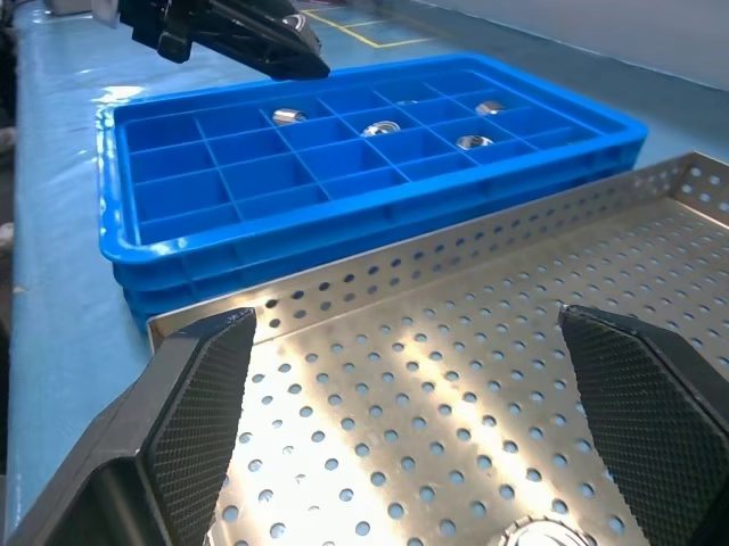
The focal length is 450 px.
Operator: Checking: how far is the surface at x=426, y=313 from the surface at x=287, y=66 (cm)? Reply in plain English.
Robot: Roughly 18.8 cm.
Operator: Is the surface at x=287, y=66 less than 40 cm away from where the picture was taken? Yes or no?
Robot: Yes.
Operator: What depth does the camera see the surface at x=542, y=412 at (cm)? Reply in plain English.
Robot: The camera is 22.4 cm from the surface at x=542, y=412.
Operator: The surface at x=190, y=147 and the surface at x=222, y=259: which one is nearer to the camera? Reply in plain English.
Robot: The surface at x=222, y=259 is closer to the camera.
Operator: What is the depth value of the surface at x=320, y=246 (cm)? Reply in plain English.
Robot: Close to 26.6 cm.
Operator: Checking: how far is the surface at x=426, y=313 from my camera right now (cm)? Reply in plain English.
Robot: 27.6 cm.
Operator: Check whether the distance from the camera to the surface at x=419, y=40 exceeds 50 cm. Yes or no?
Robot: Yes.
